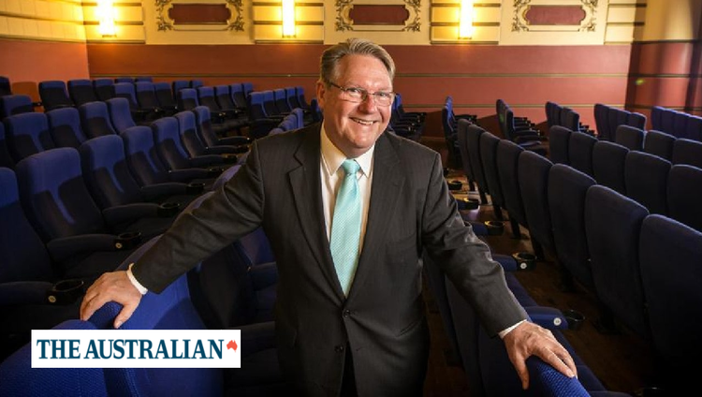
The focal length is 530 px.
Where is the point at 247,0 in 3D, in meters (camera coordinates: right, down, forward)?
(-1.36, -2.61, 6.97)

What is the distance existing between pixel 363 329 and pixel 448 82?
21.2 ft

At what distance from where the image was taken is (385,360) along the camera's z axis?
104 cm

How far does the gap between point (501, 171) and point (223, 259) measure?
180cm

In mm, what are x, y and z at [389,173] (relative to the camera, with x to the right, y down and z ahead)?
(74, -47, 1005)

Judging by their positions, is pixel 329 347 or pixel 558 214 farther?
pixel 558 214

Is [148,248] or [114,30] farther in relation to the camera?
[114,30]

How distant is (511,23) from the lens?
22.4 ft

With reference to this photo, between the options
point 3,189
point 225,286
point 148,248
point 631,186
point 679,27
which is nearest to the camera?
point 148,248

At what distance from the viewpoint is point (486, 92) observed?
7.11 m

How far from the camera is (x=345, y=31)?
22.8ft

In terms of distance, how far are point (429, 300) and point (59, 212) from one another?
1.53 meters

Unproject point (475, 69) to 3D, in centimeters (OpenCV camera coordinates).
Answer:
(166, -171, 703)

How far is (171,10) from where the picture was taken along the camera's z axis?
7051mm

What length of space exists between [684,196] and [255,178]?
1.84 metres

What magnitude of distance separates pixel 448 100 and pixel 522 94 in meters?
2.03

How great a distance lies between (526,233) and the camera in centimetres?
332

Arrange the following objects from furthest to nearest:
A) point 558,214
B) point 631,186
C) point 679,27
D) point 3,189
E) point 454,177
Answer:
point 679,27
point 454,177
point 631,186
point 558,214
point 3,189

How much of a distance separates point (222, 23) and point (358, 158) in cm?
667

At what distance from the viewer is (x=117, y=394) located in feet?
2.53

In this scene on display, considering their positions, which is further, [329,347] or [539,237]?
[539,237]

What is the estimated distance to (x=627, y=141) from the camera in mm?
3635

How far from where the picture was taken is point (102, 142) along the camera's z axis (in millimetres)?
2383
